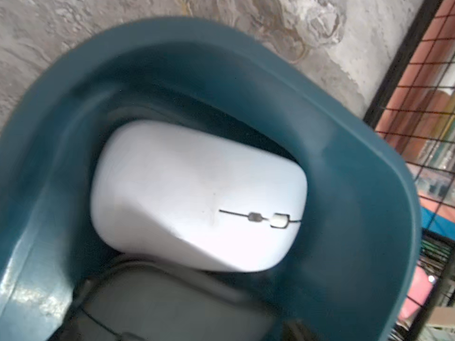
Question: Tell me the gap between the fingertips and the white mouse at column 192, row 197. No need to be exact. Say it as you would aloud.
Answer: Fifty millimetres

Question: left or right for the storage box at column 369, row 236
Answer: Right

Question: How far does the hand have to reach forward to get level with the storage box at column 369, row 236? No need to be exact. Say it as you would aloud.
Answer: Fifty millimetres

